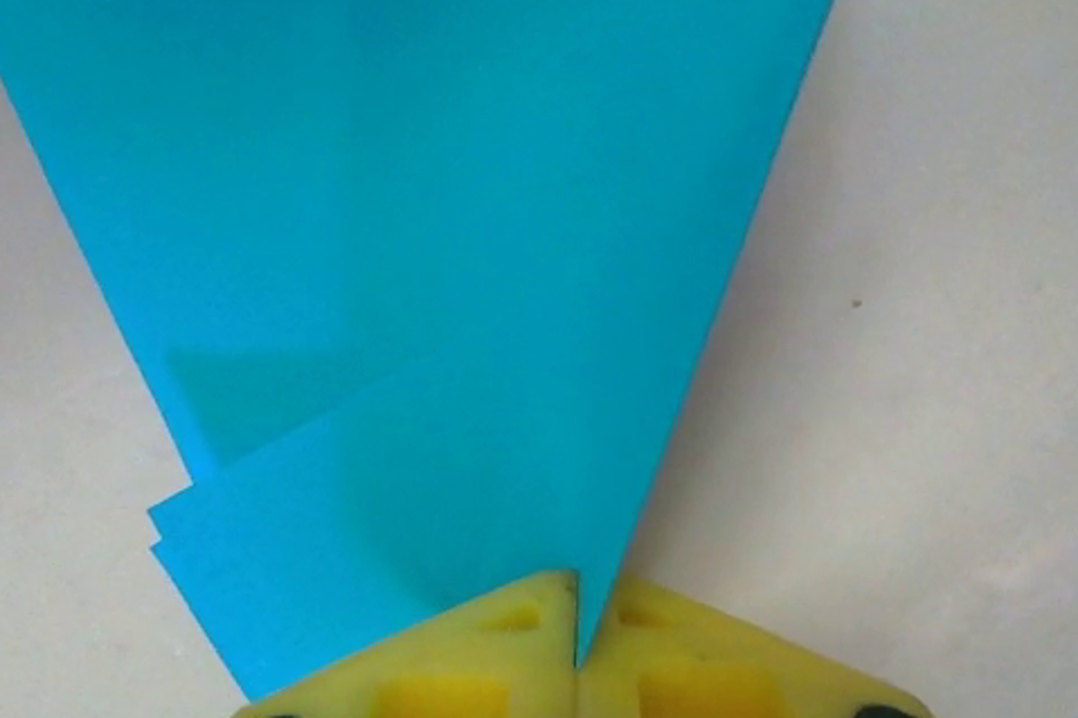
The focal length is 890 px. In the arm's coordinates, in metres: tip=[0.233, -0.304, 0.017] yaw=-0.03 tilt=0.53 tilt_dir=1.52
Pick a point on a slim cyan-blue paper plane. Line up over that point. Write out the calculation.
Slim cyan-blue paper plane: at (401, 55)
Where the gripper would land: (580, 608)
Gap right in the image ≈ -0.018 m
Gap up in the image ≈ 0.059 m
Image right, in the arm's axes = (cos(yaw), sin(yaw)) = (cos(-0.03), sin(-0.03)) = (1.000, -0.030)
Image up, in the arm's axes = (-sin(yaw), cos(yaw)) = (0.030, 1.000)
Move = gap right · image right + gap up · image up = -0.018 · (1.000, -0.030) + 0.059 · (0.030, 1.000) = (-0.016, 0.060) m
Goal = tip + move = (0.233, -0.304) + (-0.016, 0.060) = (0.217, -0.244) m
Distance to move = √((-0.016)² + 0.060²) = 0.062 m
Lined up already (within 0.02 m)? 0.062 ≥ 0.02, so no
